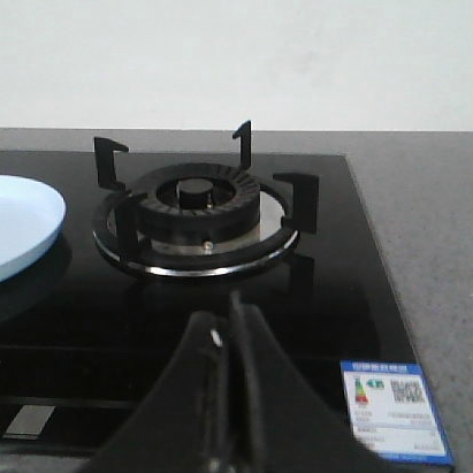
the label sticker forward distance from tips along the tool axis:
5.4 in
the label sticker offset from gripper (L/R):
3.5 in to the right
vertical error from the tool axis to the label sticker, wrist view:
5.4 in down
